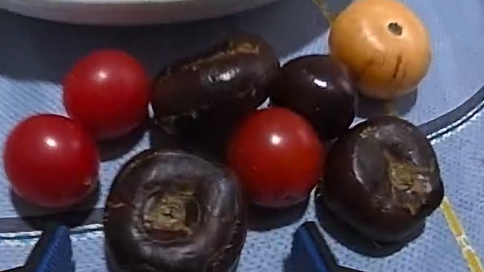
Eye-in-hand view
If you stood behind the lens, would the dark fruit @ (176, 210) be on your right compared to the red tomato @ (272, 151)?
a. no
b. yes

a.

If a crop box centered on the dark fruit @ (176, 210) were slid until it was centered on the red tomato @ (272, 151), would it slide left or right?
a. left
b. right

b.

